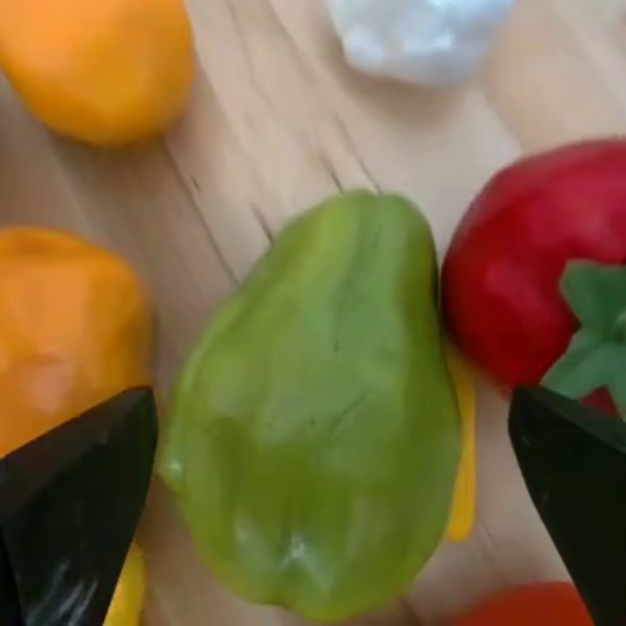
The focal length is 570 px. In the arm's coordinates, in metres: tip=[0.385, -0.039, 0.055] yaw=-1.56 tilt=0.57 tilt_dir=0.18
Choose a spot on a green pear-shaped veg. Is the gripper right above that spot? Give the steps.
Green pear-shaped veg: pixel (312, 446)
Going straight down, the gripper lands at: (335, 413)
Error right in the image ≈ -0.004 m
Error up in the image ≈ -0.006 m
Image right, in the arm's axes = (cos(yaw), sin(yaw)) = (cos(-1.56), sin(-1.56)) = (0.011, -1.000)
Image up, in the arm's axes = (-sin(yaw), cos(yaw)) = (1.000, 0.011)
Move = error right × image right + error up × image up = -0.004 × (0.011, -1.000) + (-0.006) × (1.000, 0.011) = (-0.006, 0.004) m
New position = tip + move = (0.385, -0.039) + (-0.006, 0.004) = (0.379, -0.035) m
Length of the move = √((-0.006)² + 0.004²) = 0.007 m
Lined up (within 0.02 m)? 0.007 < 0.02, so yes
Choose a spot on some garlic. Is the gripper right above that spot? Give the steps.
Garlic: pixel (416, 42)
Going straight down, the gripper lands at: (335, 413)
Error right in the image ≈ 0.023 m
Error up in the image ≈ 0.100 m
Image right, in the arm's axes = (cos(yaw), sin(yaw)) = (cos(-1.56), sin(-1.56)) = (0.011, -1.000)
Image up, in the arm's axes = (-sin(yaw), cos(yaw)) = (1.000, 0.011)
Move = error right × image right + error up × image up = 0.023 × (0.011, -1.000) + 0.100 × (1.000, 0.011) = (0.100, -0.022) m
New position = tip + move = (0.385, -0.039) + (0.100, -0.022) = (0.485, -0.061) m
Length of the move = √(0.100² + (-0.022)²) = 0.102 m
Lined up (within 0.02 m)? 0.102 ≥ 0.02, so no
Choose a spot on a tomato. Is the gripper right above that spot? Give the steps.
Tomato: pixel (612, 275)
Going straight down, the gripper lands at: (335, 413)
Error right in the image ≈ 0.053 m
Error up in the image ≈ 0.025 m
Image right, in the arm's axes = (cos(yaw), sin(yaw)) = (cos(-1.56), sin(-1.56)) = (0.011, -1.000)
Image up, in the arm's axes = (-sin(yaw), cos(yaw)) = (1.000, 0.011)
Move = error right × image right + error up × image up = 0.053 × (0.011, -1.000) + 0.025 × (1.000, 0.011) = (0.026, -0.053) m
New position = tip + move = (0.385, -0.039) + (0.026, -0.053) = (0.411, -0.092) m
Length of the move = √(0.026² + (-0.053)²) = 0.059 m
Lined up (within 0.02 m)? 0.059 ≥ 0.02, so no
